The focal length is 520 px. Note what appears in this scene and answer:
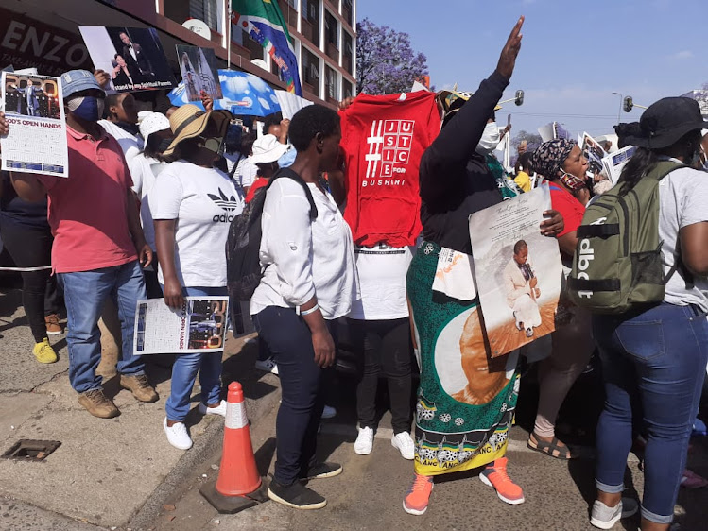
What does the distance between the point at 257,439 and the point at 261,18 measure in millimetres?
6353

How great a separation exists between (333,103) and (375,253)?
95.5 feet

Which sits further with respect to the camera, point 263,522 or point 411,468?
point 411,468

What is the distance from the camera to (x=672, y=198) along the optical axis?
6.72ft

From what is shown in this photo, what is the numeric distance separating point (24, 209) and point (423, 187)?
3484 mm

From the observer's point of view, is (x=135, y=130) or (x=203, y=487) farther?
(x=135, y=130)

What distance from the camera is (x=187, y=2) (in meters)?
13.9

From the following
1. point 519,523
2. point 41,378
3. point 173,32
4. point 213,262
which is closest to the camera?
point 519,523

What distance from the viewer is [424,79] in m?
3.42

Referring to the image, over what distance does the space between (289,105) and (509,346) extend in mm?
3264

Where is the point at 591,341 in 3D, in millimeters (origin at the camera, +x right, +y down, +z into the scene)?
(1430, 459, 3163)

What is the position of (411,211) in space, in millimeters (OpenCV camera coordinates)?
(342, -322, 3112)

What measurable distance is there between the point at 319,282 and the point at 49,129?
5.50 ft

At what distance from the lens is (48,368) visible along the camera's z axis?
4.08m

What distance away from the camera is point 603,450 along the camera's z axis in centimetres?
247

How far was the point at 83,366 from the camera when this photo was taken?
3.31m

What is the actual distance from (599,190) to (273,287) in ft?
8.48

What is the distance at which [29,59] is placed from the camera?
8.19 metres

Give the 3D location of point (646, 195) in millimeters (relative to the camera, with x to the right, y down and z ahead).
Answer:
(1164, -281, 2091)

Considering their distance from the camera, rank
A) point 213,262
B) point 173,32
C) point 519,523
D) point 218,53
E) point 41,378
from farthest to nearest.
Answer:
point 218,53 > point 173,32 > point 41,378 > point 213,262 > point 519,523

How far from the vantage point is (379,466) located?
3.19 metres

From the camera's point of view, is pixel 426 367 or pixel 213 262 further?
pixel 213 262

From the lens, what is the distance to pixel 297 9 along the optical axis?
79.3ft
